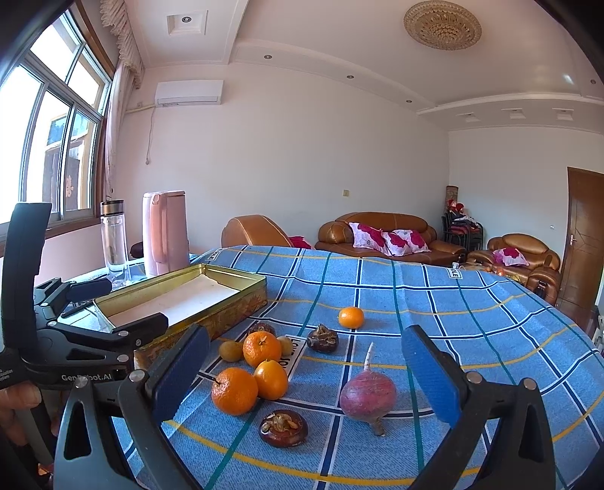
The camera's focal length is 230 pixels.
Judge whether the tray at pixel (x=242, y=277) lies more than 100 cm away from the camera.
No.
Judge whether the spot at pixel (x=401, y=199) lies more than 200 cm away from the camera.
Yes.
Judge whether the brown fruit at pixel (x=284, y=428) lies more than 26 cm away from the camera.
No.
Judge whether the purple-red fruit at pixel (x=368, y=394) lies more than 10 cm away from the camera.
Yes.
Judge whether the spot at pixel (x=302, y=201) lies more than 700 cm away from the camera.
No.
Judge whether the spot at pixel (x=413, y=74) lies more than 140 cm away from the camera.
Yes.
